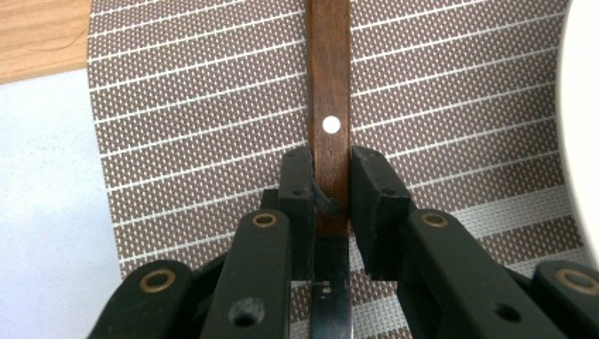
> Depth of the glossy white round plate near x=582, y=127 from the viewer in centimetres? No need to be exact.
8 centimeters
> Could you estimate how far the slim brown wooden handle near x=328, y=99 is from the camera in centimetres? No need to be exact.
10 centimeters
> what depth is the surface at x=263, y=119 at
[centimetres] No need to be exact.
12 centimeters
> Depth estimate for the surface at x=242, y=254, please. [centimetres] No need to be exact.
6 centimeters
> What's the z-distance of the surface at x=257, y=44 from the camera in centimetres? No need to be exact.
12 centimeters
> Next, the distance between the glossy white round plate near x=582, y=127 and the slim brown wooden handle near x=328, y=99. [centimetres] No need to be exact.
7 centimeters
